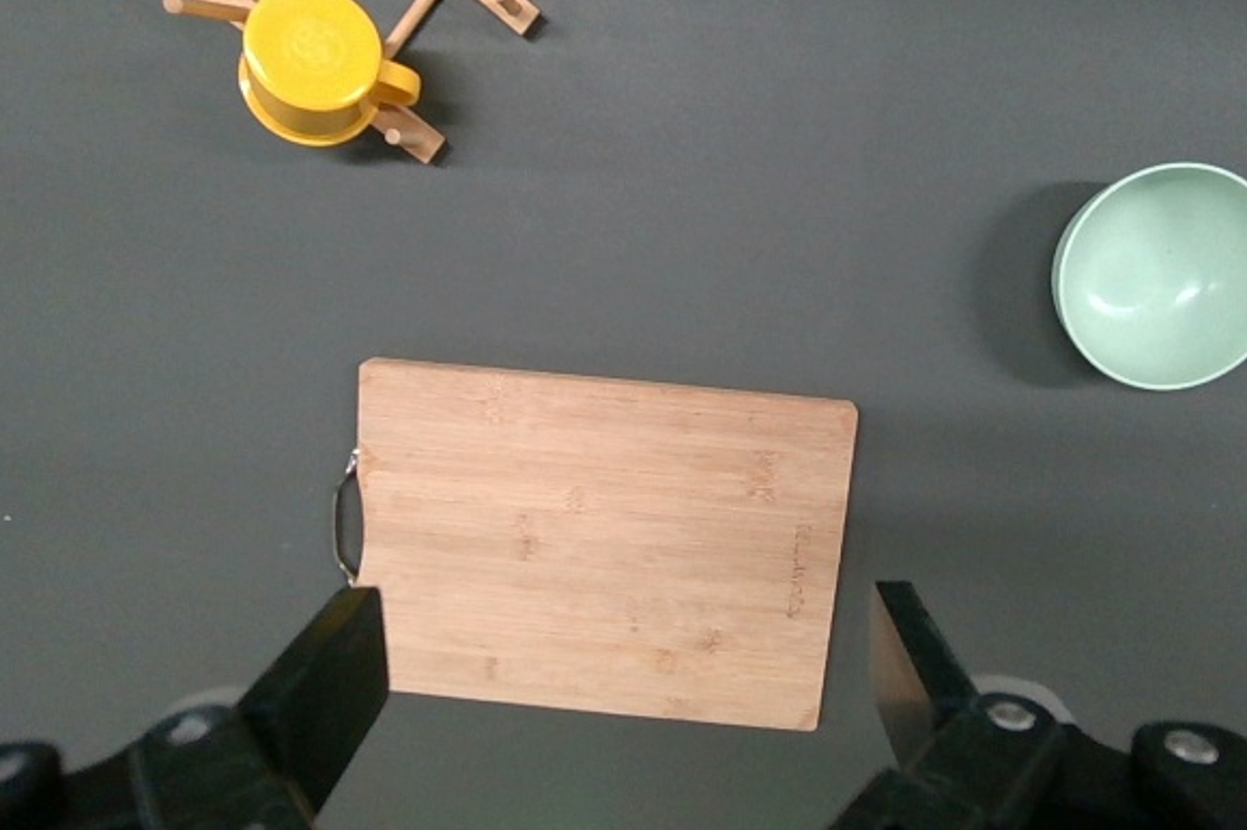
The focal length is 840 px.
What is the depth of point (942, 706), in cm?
11.4
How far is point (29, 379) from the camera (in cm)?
57.1
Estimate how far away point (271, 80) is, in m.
0.421
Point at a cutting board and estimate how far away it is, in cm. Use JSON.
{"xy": [598, 545], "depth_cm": 56.8}
